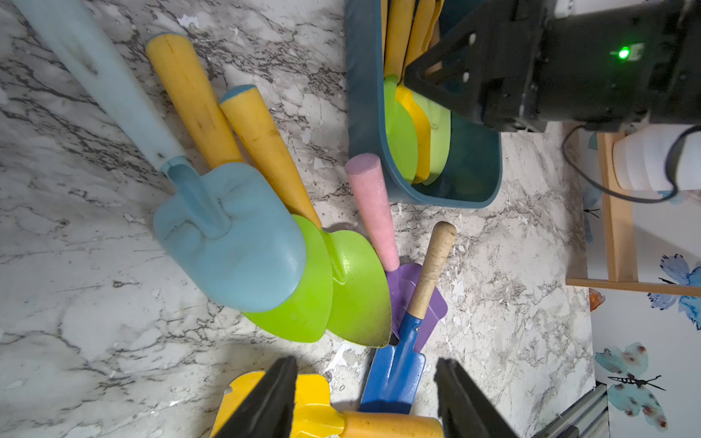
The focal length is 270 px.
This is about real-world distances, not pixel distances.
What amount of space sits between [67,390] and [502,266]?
437mm

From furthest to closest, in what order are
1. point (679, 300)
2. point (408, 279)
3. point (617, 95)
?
point (679, 300) > point (408, 279) > point (617, 95)

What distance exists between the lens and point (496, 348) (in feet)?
1.162

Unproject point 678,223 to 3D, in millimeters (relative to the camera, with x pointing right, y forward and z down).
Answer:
(697, 525, 9)

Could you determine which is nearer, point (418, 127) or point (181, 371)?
point (181, 371)

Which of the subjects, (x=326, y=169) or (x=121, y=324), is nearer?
(x=121, y=324)

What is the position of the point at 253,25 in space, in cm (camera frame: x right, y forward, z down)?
(-7.5, 21.2, -14.1)

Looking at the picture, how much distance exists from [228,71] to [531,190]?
0.483m

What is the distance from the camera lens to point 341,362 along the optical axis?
230 millimetres

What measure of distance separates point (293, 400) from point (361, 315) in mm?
140

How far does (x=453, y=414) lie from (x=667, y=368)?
2.614 ft

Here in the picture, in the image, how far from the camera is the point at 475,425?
6.1cm

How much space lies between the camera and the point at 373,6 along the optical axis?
19.8 centimetres

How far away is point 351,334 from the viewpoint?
8.81 inches

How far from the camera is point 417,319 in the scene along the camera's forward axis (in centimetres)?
24.8

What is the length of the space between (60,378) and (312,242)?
5.70 inches

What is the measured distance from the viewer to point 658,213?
0.550m

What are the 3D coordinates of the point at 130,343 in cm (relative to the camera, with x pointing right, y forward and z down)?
(-12.5, 15.9, 6.7)

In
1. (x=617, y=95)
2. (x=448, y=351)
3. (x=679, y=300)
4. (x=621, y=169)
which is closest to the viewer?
(x=617, y=95)

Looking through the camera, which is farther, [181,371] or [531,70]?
[181,371]

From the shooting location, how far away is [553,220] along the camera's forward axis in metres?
0.491

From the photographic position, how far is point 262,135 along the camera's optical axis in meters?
0.174

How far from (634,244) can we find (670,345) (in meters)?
0.207
